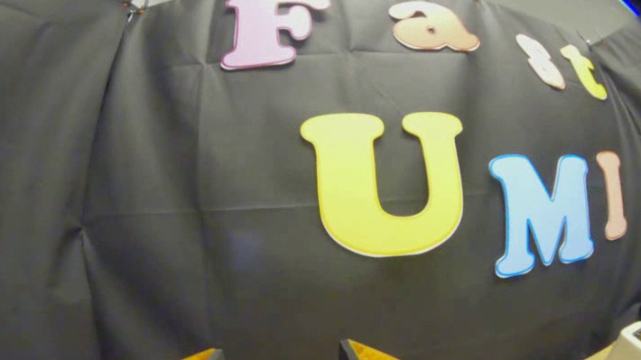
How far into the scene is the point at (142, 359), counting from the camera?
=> Somewhere near 445 mm.
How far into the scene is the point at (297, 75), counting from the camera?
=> Somewhere near 631 mm.
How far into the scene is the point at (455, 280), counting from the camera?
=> Somewhere near 528 mm.
